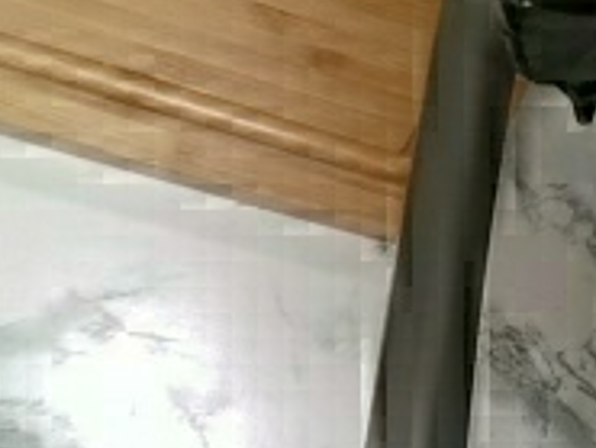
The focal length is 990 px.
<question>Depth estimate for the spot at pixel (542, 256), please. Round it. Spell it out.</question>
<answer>thirty-one centimetres</answer>
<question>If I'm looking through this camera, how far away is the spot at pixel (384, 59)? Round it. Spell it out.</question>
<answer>twenty-nine centimetres</answer>
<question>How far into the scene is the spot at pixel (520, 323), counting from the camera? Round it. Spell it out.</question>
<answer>thirty centimetres</answer>
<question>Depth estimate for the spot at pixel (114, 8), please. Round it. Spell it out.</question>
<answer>twenty-nine centimetres</answer>
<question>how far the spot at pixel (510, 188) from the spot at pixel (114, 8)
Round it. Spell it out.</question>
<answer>thirteen centimetres</answer>
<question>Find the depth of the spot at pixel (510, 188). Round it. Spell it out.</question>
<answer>thirty-one centimetres</answer>
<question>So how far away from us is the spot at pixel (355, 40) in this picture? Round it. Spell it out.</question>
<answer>twenty-nine centimetres</answer>
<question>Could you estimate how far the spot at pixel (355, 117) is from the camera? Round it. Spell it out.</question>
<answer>twenty-nine centimetres</answer>
